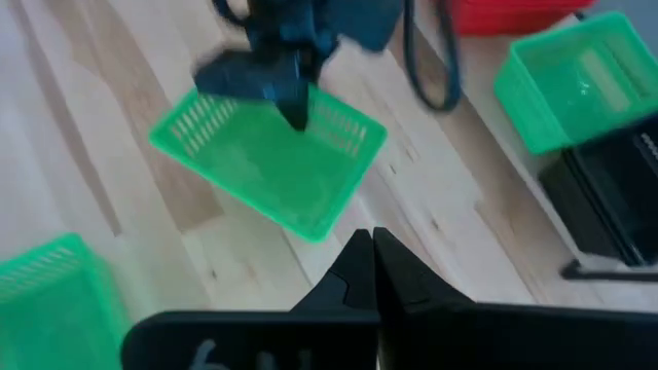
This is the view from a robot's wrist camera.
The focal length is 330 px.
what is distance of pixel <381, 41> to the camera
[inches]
8.9 inches.

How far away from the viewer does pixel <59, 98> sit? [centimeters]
34.2 centimeters.

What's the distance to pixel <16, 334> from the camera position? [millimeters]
281 millimeters.

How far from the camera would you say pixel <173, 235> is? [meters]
0.323 meters.

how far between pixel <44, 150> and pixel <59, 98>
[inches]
2.3 inches.

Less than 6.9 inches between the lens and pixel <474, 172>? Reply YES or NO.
NO.

